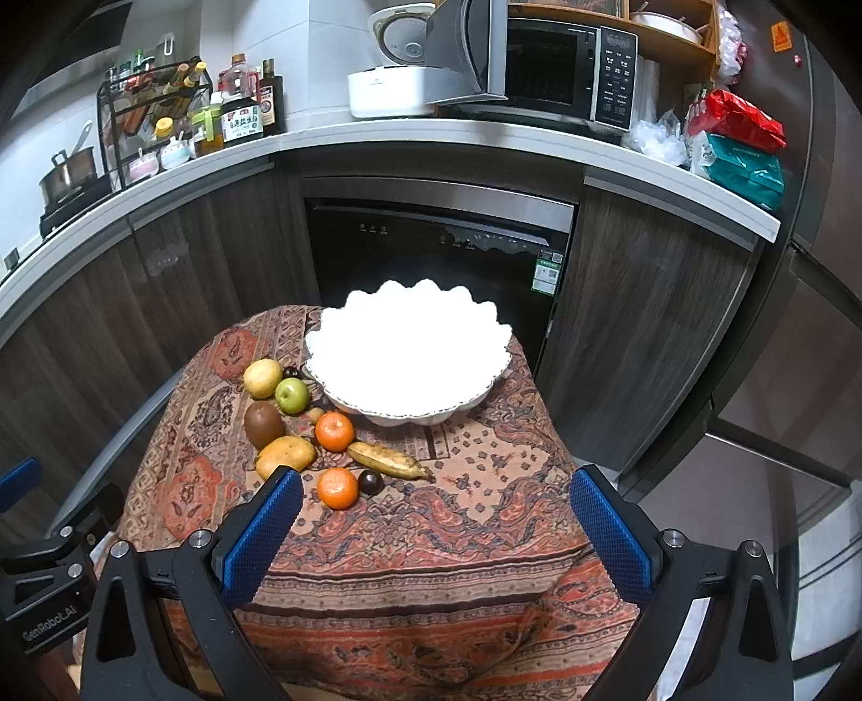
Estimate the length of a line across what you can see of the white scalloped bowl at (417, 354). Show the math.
True span ≈ 27.0 cm
Edges: (310, 355), (506, 350)
Span in pixels = √((506 − 310)² + (355 − 350)²) = 196 px
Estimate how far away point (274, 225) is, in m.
0.670
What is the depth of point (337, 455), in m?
0.385
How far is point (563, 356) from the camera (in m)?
0.644
